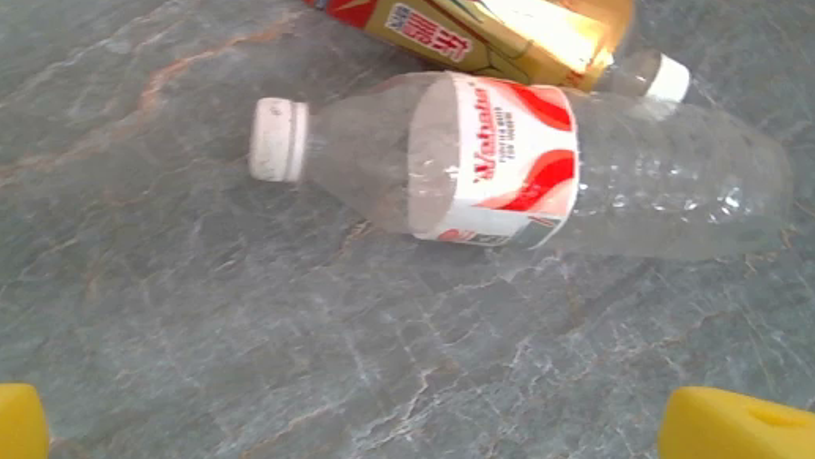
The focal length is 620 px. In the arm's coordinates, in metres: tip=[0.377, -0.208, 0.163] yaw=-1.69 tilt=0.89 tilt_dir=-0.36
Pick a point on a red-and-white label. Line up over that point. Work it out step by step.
Red-and-white label: at (517, 177)
Spot straight below the gripper: (242, 435)
Error right in the image: about 0.088 m
Error up in the image: about 0.087 m
Image right, in the arm's axes = (cos(yaw), sin(yaw)) = (cos(-1.69), sin(-1.69)) = (-0.119, -0.993)
Image up, in the arm's axes = (-sin(yaw), cos(yaw)) = (0.993, -0.119)
Move = error right * image right + error up * image up = 0.088 * (-0.119, -0.993) + 0.087 * (0.993, -0.119) = (0.076, -0.098) m
Goal = tip + move = (0.377, -0.208) + (0.076, -0.098) = (0.453, -0.306) m
Distance to move = sqrt(0.076^2 + (-0.098)^2) = 0.124 m
Lined up already (within 0.02 m)? 0.124 >= 0.02, so no
